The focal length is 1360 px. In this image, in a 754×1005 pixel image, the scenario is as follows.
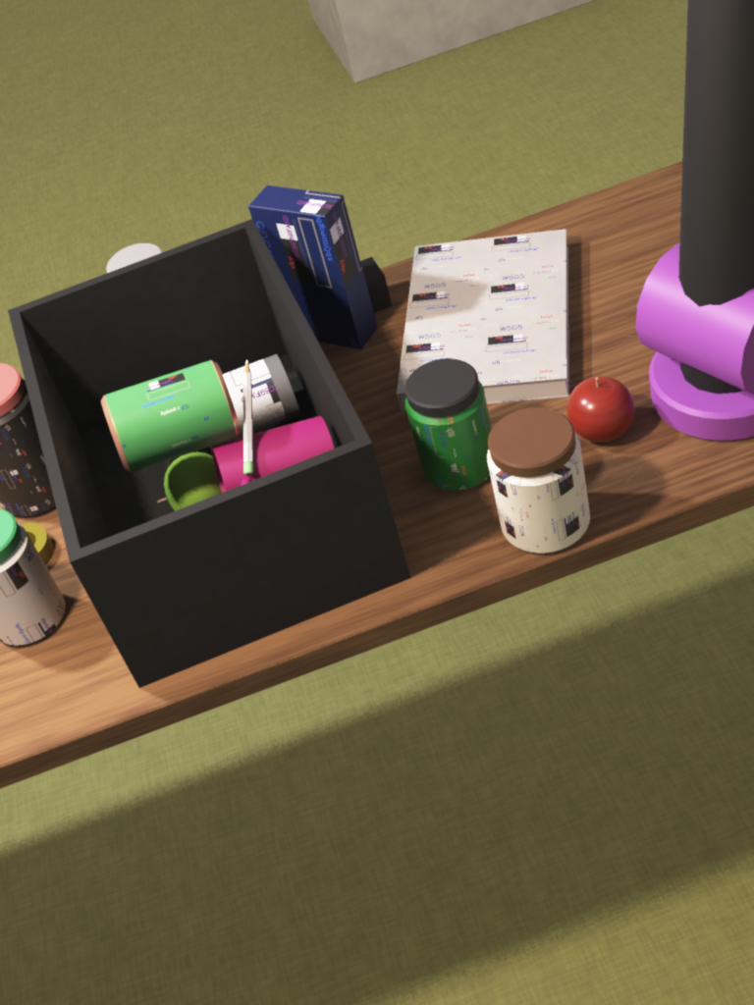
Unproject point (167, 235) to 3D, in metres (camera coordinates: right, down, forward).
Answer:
(-0.471, -0.601, 3.057)

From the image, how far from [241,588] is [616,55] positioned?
7.946 feet

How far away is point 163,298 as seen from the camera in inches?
54.68

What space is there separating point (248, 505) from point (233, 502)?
0.014 meters

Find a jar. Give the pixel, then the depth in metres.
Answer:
[449, 423], 1.221 metres

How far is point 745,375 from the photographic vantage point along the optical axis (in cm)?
119.6

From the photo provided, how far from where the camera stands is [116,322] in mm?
1389

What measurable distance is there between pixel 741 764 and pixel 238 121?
2157 mm

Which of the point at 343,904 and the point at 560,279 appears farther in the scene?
the point at 343,904

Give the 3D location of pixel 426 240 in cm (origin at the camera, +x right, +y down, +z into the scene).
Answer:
(10.3, -54.5, 283.5)

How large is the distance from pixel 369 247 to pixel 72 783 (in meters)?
1.332

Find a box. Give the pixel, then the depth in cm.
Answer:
(317, 261), 139.8 cm

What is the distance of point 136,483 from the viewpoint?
1.387 metres

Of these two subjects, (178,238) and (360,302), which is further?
(178,238)

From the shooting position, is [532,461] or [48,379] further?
[48,379]

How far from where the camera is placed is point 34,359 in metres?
1.313

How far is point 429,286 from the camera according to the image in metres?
1.479

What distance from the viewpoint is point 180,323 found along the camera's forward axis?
141.4cm

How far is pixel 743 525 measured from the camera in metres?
2.129
